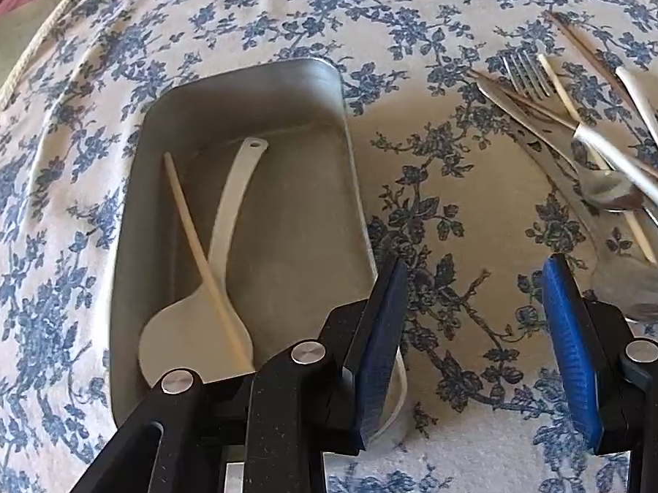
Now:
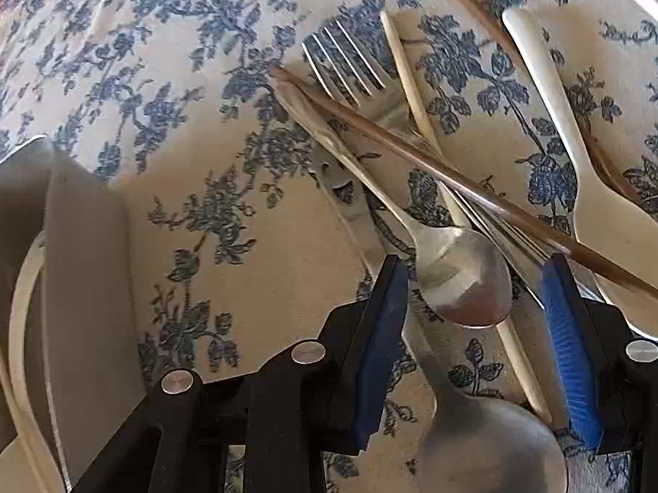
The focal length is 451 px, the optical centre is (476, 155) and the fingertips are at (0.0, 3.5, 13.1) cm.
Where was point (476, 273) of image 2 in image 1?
[624, 188]
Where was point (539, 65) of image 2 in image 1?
[641, 99]
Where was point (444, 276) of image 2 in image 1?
[606, 188]
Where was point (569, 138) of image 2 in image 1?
out of view
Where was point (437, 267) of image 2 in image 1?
[600, 184]
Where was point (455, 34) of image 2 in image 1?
[585, 76]
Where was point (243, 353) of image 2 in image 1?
[467, 228]
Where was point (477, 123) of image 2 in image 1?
[606, 124]
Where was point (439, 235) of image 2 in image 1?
[594, 173]
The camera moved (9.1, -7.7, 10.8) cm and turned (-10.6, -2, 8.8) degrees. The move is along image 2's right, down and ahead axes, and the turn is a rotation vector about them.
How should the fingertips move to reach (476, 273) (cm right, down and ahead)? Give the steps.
Same point in image 1: (624, 188)
Lens distortion: small
Without the rotation = (624, 188) rotated by (10.6, 2, -8.8) degrees = (640, 80)
Shift in y = 80 − 273 = -193 px
Pixels from centre = 80 − 155 = -75 px
Depth = (focal length × move down − pixels from centre × move ahead) ÷ shift = (451 × (-7.7) − (-75) × 10.8) ÷ (-193) = (-3472.7 − (-810)) ÷ (-193) = -2662.7 ÷ (-193) = 13.8 cm
Right of the camera = (x − centre x) × depth ÷ focal length = (476 − 476) × 13.8 ÷ 451 = 0.0 cm
Down from the camera = (y − centre y) × depth ÷ focal length = (273 − 155) × 13.8 ÷ 451 = 3.6 cm
Offset = (right, down, depth) − fingertips = (0.0, 3.6, 13.8) − (0.0, 3.5, 13.1) = (0.0, 0.1, 0.7) cm
If I closed now, would that point be between the fingertips? maybe
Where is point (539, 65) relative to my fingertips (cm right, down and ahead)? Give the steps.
Same point in image 1: (641, 99)
Lens distortion: too large to triangulate
Estimated depth ≈ 18.1 cm
Right of the camera = (x − centre x) × depth ÷ focal length = (539 − 476) × 18.1 ÷ 451 = 2.5 cm
Down from the camera = (y − centre y) × depth ÷ focal length = (65 − 155) × 18.1 ÷ 451 = -3.6 cm
Offset = (right, down, depth) − fingertips = (2.5, -3.6, 18.1) − (0.0, 3.5, 13.1) = (2.5, -7.1, 5.0) cm
If I closed now, would that point be between the fingertips? no
